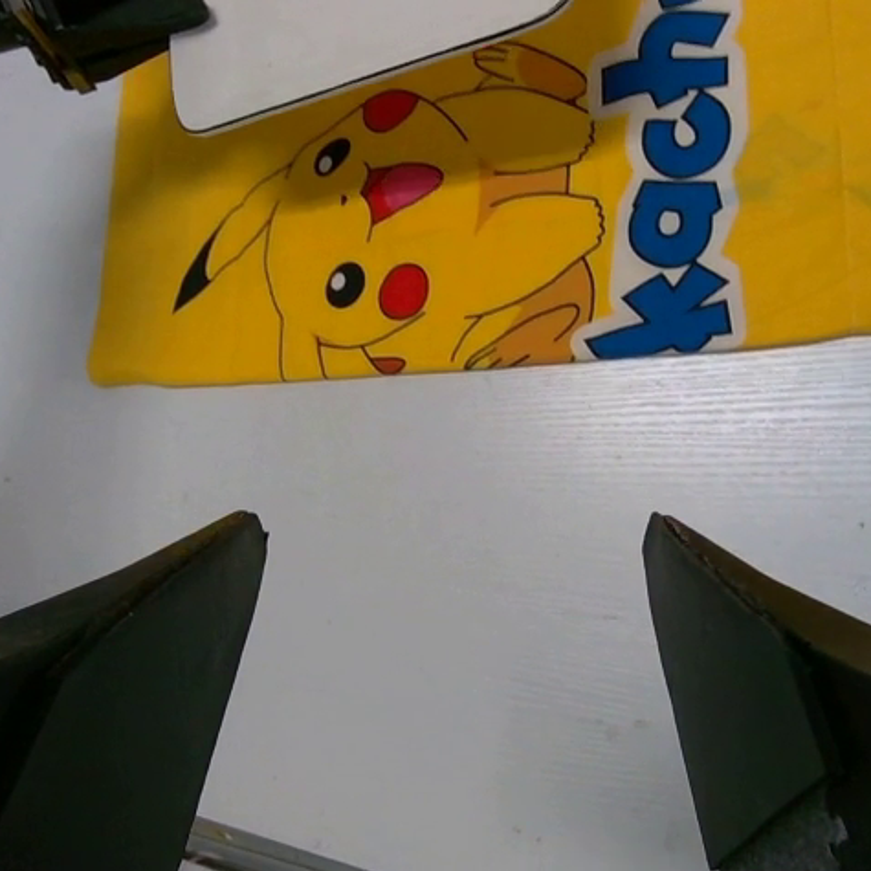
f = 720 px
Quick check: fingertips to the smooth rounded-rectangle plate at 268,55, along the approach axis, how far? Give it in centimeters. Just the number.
33.2
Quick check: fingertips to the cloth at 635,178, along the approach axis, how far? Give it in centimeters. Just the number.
26.8
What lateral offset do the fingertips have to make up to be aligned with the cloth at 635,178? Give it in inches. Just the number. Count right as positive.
+3.3
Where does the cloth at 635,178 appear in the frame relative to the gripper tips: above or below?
Above.
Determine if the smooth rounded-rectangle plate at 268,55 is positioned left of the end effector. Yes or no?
Yes.
